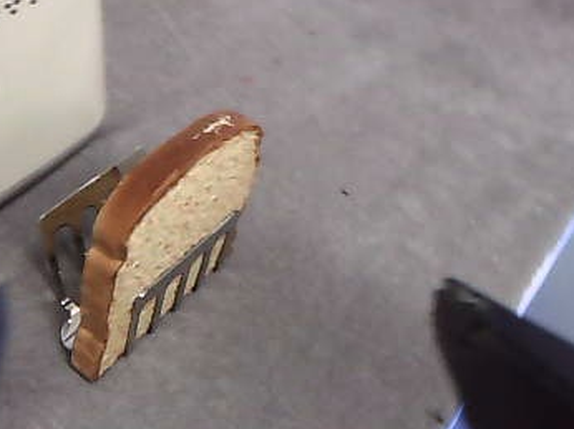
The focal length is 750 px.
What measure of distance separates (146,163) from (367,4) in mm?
434

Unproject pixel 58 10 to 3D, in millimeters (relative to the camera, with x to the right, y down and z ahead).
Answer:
(-128, -114, 408)

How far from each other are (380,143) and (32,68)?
25.8 centimetres

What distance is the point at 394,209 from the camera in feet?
1.677

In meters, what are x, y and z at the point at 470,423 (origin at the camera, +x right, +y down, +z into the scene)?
(0.029, 0.033, 0.126)

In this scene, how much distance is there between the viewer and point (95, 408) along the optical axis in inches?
15.39

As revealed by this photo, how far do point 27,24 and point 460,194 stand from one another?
0.305 meters

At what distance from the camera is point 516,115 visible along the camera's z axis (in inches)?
23.40

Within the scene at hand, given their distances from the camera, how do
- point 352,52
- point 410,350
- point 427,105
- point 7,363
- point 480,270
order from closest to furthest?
point 7,363 → point 410,350 → point 480,270 → point 427,105 → point 352,52

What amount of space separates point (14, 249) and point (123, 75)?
185 mm

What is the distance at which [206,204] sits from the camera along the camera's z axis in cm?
35.8

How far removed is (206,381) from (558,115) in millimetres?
357

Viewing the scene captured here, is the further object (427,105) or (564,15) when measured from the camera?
(564,15)

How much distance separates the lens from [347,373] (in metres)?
0.423

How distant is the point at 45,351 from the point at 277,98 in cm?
26.7

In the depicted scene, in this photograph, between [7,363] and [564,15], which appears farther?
[564,15]

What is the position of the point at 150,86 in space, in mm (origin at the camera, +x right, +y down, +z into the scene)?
(-106, -99, 572)

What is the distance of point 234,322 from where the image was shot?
43.6cm

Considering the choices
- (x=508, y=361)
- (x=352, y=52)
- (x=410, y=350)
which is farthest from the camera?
(x=352, y=52)

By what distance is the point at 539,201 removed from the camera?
0.532 metres

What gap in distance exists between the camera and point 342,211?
1.656ft

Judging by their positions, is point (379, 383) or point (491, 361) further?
point (379, 383)

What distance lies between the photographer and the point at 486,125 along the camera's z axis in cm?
58.3
